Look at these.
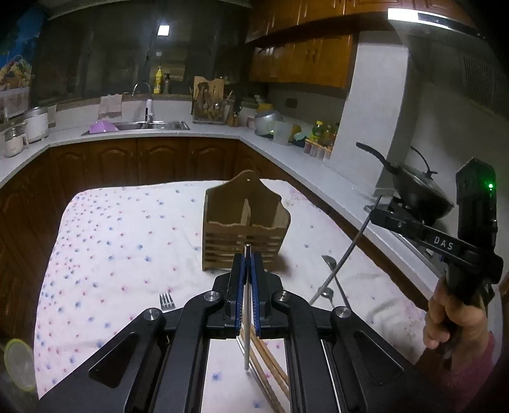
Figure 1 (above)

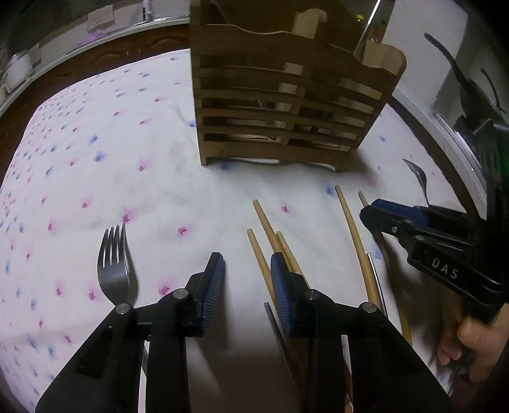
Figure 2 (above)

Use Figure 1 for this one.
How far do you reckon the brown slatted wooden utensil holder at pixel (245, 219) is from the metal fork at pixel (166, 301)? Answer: 19.3 cm.
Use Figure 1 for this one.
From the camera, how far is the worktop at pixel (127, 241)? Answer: 37.3 cm.
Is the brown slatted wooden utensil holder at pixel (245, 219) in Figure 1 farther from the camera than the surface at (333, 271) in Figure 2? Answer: Yes.
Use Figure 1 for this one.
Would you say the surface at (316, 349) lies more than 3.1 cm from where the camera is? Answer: Yes.
